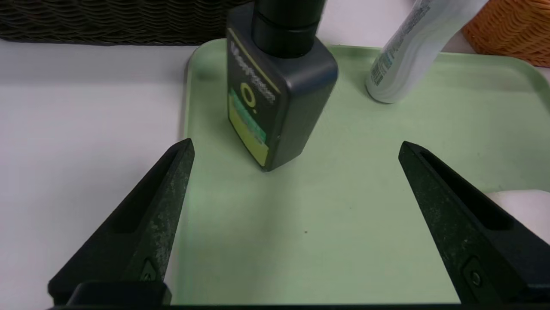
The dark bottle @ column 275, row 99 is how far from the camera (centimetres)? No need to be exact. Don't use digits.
Fourteen centimetres.

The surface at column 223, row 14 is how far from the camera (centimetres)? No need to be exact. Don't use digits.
Twenty-three centimetres.

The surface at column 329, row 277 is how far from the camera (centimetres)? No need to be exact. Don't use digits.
Nineteen centimetres.

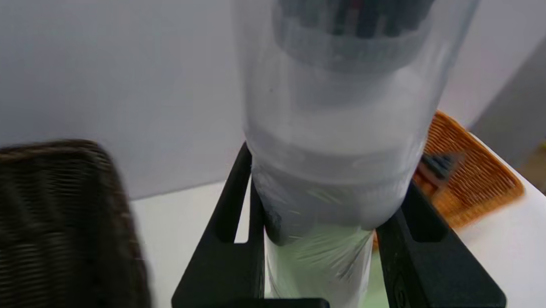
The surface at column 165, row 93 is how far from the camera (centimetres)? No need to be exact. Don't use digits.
Thirty-one centimetres.

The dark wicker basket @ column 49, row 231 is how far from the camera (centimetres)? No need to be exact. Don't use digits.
Thirty-three centimetres.

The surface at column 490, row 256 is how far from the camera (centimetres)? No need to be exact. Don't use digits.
Forty-five centimetres.

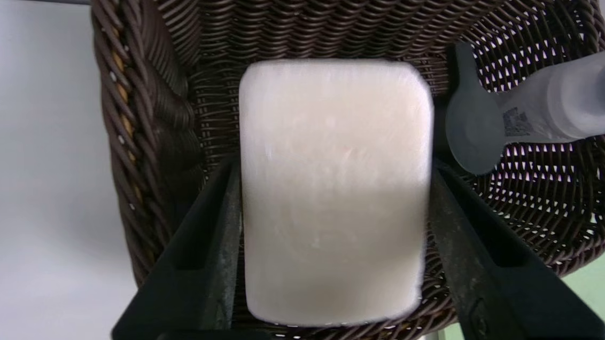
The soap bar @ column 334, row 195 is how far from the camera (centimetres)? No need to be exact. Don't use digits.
Fourteen centimetres.

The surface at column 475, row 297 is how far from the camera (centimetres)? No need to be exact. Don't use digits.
Eleven centimetres.

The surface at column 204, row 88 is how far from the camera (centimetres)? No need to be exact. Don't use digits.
Twenty-two centimetres.

